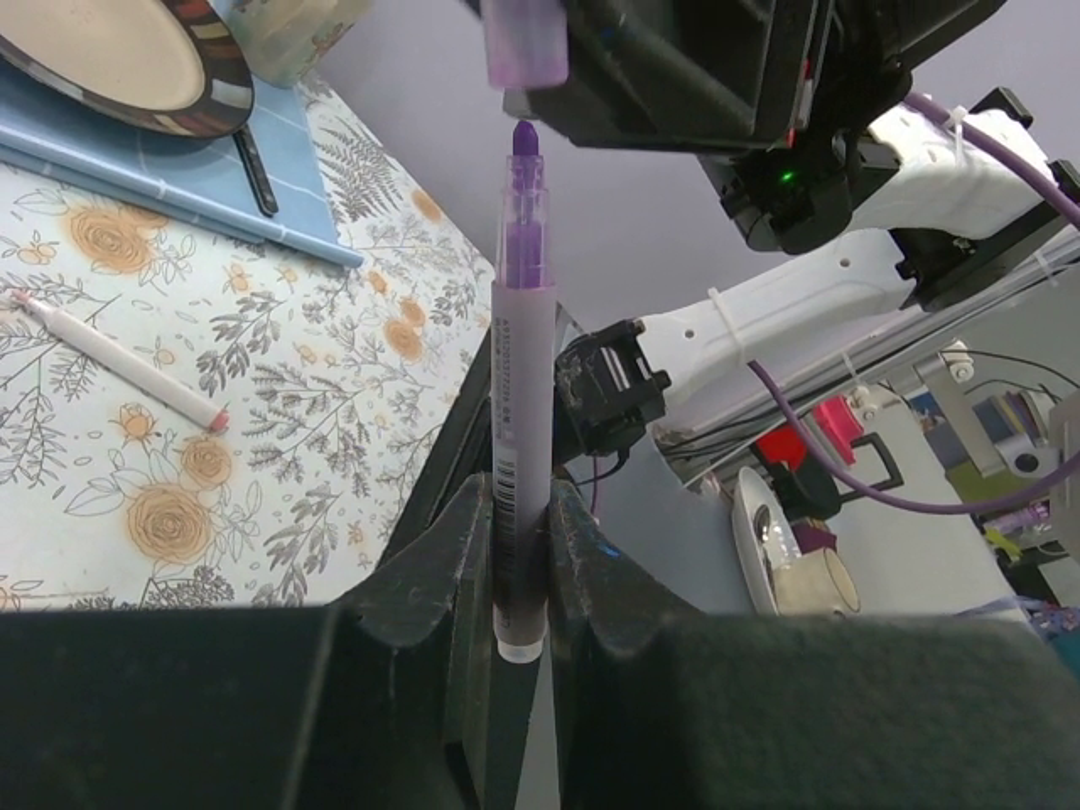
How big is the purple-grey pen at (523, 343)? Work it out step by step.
True span ≈ 10.3 cm
Edges: (523, 122), (523, 662)
Span in the image = 662 − 122 = 540 px
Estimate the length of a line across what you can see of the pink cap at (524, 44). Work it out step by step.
True span ≈ 1.2 cm
Edges: (486, 44), (567, 44)
Span in the image = 567 − 486 = 81 px
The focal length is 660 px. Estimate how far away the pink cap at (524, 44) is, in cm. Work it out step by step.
Distance from the camera = focal length × true span / span in the image = 660 × 1.2 / 81 = 9.8 cm
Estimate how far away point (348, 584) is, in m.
0.377
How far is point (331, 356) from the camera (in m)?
0.463
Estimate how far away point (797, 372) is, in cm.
79.2
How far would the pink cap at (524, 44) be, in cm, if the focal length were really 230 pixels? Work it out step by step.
Distance from the camera = focal length × true span / span in the image = 230 × 1.2 / 81 = 3.4 cm
